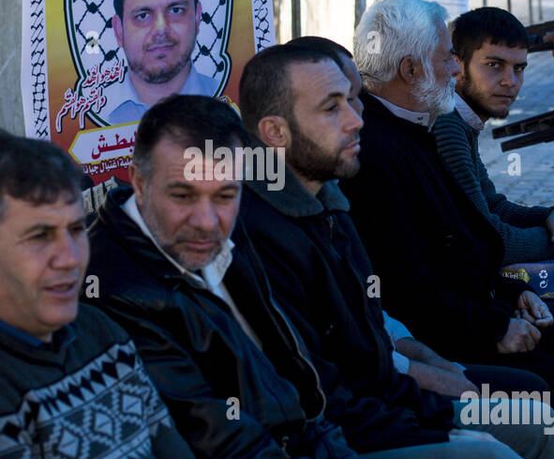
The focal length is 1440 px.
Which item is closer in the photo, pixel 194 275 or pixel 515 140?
pixel 194 275

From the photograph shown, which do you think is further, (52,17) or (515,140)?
(515,140)

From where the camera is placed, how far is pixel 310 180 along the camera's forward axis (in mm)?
3952

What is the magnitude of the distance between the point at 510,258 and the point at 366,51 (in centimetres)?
99

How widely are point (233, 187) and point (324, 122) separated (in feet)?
2.46

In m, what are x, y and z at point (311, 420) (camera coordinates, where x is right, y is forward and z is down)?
(0.08, 3.45, 0.46)

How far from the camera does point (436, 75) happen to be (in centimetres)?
468

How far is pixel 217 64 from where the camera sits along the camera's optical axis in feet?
15.8

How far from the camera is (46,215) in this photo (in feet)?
8.91

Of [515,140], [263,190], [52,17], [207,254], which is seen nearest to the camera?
[207,254]

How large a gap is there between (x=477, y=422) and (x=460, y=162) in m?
1.15

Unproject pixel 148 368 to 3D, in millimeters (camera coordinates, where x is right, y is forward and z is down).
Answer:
(-270, 3031, 292)

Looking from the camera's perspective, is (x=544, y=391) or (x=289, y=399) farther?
(x=544, y=391)

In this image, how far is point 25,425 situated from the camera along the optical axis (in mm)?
2616

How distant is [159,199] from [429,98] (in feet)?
5.61

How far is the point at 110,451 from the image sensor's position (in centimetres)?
272

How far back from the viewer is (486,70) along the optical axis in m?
5.29

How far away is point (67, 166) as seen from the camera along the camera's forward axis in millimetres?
2794

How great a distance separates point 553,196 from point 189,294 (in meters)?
7.80

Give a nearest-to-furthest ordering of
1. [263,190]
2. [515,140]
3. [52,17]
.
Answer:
[263,190]
[52,17]
[515,140]

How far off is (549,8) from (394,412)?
80.1 feet

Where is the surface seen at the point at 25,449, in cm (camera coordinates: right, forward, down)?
(-45, 257, 39)

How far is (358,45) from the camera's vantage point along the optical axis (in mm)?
4811
